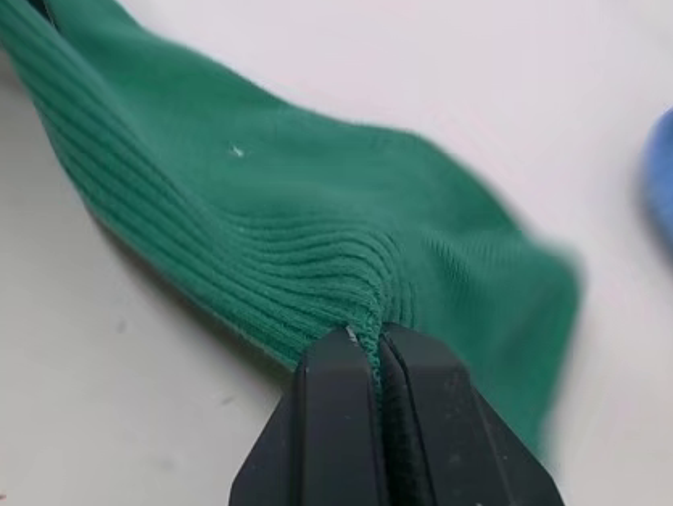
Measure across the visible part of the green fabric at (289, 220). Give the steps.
Actual size ≈ 13.5 cm
Opposite edges: (29, 93), (563, 354)
Size in pixels = sqrt((563 - 29)^2 + (354 - 93)^2) = 594 px
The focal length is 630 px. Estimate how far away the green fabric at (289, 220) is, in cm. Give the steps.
Distance from the camera = focal length * actual size / size in pixels = 630 * 13.5 / 594 = 14.3 cm
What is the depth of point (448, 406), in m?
0.07
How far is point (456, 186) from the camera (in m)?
0.16
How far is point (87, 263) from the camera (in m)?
0.14
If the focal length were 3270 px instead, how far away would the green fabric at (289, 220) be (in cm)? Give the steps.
Distance from the camera = focal length * actual size / size in pixels = 3270 * 13.5 / 594 = 74.3 cm
